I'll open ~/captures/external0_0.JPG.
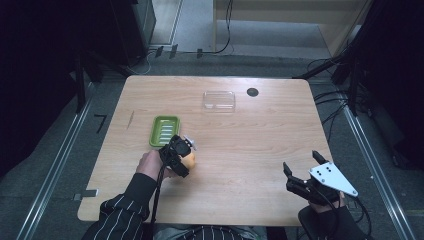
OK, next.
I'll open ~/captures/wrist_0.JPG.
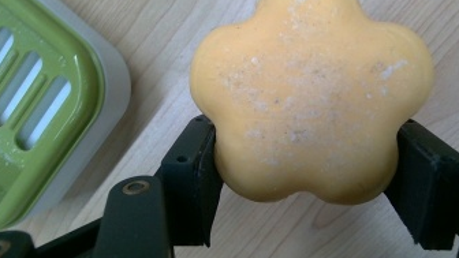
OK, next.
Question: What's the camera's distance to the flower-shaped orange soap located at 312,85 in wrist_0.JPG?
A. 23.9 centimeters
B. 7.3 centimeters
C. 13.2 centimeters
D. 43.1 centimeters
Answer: B

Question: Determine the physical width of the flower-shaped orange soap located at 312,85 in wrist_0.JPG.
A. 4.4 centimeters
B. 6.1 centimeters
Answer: B

